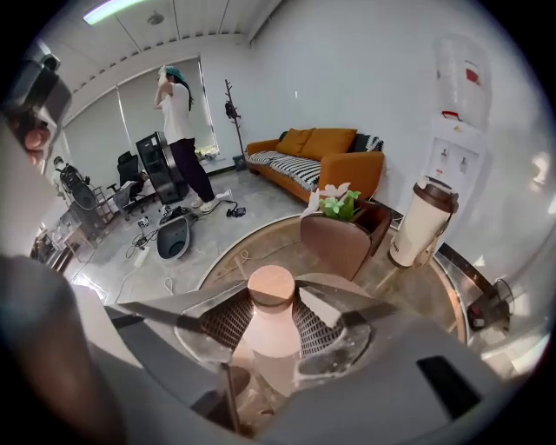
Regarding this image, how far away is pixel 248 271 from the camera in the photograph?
32.5cm

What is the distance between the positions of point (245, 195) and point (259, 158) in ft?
1.75

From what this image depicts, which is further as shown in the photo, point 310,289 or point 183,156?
point 183,156

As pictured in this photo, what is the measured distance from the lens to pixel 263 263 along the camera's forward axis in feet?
1.13

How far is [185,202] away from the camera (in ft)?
5.71

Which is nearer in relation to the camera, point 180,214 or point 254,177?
point 180,214

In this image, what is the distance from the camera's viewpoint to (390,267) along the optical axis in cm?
22.6

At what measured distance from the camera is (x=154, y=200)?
206.0cm

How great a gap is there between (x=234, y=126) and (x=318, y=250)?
9.766 ft

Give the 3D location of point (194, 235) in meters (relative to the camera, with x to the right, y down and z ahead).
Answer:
(-0.757, 0.168, 1.129)

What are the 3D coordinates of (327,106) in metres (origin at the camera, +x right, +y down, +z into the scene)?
(0.580, -1.188, 1.092)

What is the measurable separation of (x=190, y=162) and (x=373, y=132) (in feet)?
5.70

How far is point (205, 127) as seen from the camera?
222.6cm

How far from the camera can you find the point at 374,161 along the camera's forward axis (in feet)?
2.71

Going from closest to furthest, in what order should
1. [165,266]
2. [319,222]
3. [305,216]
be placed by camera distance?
[319,222], [305,216], [165,266]

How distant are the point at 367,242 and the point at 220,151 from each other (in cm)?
303.6

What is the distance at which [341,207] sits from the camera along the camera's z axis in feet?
0.73
